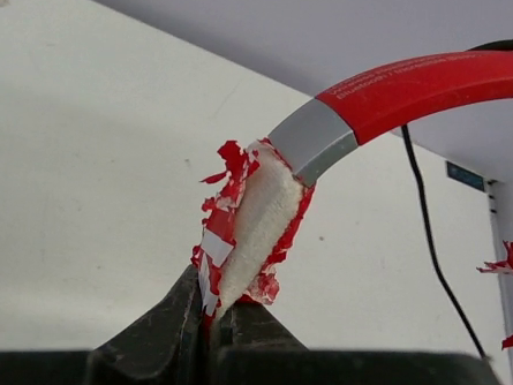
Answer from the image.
The width across the grey segment at (311,140) works out to 14 mm.
From where the picture was taken, the headband at (417,78) is about 95 mm away.
The grey segment at (311,140) is at a depth of 93 mm.
